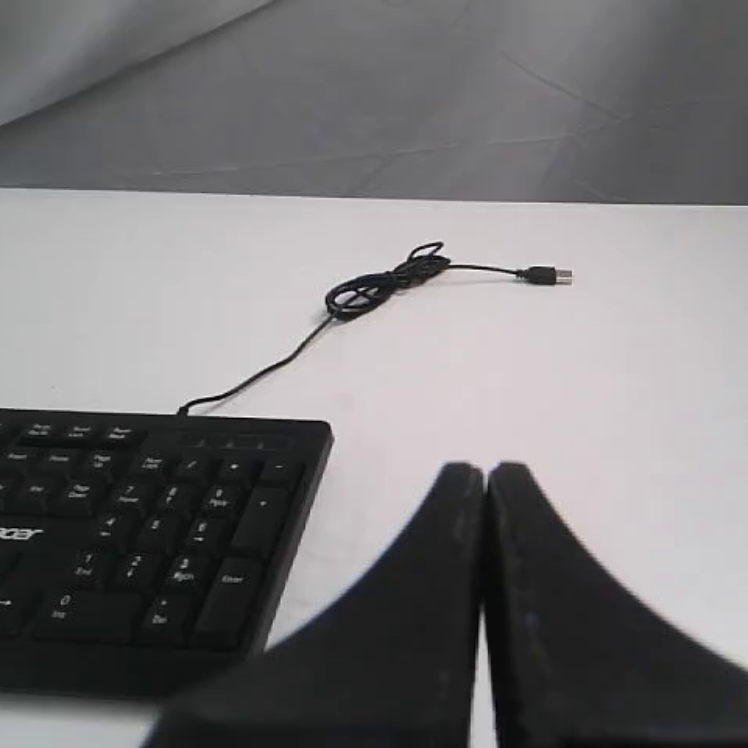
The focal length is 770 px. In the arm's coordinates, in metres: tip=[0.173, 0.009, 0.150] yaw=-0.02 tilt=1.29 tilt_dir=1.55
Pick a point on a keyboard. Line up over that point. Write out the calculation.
Keyboard: pixel (131, 538)
Spot straight below the gripper: below the image
Offset right in the image ≈ -0.134 m
Offset up in the image ≈ 0.123 m
Image right, in the arm's axes = (cos(yaw), sin(yaw)) = (cos(-0.02), sin(-0.02)) = (1.000, -0.020)
Image up, in the arm's axes = (-sin(yaw), cos(yaw)) = (0.020, 1.000)
Move = offset right × image right + offset up × image up = -0.134 × (1.000, -0.020) + 0.123 × (0.020, 1.000) = (-0.132, 0.126) m
Target = tip + move = (0.173, 0.009) + (-0.132, 0.126) = (0.041, 0.135) m
Distance to move = √((-0.132)² + 0.126²) = 0.182 m
Already lined up (within 0.02 m)? 0.182 ≥ 0.02, so no
